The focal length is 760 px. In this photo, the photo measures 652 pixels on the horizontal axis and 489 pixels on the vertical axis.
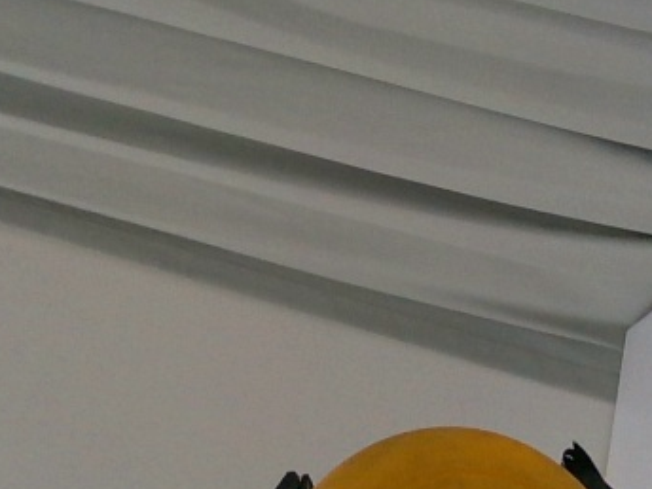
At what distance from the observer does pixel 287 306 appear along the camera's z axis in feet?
3.034

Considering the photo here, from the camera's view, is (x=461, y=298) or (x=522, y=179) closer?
(x=522, y=179)

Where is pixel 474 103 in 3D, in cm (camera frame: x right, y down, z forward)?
(10.8, -10.2, 55.7)

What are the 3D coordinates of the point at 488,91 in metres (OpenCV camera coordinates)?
(0.115, -0.107, 0.542)

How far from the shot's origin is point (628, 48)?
1.561 feet

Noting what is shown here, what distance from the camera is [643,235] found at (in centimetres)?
69.1

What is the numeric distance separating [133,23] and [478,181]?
0.984ft

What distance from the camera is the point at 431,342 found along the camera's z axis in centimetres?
91.4

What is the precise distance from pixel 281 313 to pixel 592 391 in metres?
0.389

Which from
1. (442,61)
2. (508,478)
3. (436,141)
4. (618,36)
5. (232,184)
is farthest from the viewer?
(232,184)

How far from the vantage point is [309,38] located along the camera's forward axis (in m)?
0.534

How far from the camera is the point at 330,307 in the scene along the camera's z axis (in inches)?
36.49

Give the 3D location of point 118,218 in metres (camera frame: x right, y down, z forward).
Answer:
(-0.256, -0.030, 0.944)

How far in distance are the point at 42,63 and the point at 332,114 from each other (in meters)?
0.242

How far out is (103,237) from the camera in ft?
3.127

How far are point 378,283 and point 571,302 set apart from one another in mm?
226

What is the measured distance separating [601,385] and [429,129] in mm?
473

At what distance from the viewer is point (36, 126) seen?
735mm

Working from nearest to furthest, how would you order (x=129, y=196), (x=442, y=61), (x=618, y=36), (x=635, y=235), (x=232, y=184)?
(x=618, y=36) < (x=442, y=61) < (x=635, y=235) < (x=232, y=184) < (x=129, y=196)

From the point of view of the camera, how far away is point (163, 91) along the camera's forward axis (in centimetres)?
62.8

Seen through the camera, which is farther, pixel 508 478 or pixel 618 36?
pixel 618 36

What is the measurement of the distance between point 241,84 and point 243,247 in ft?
1.091

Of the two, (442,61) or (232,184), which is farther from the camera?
(232,184)
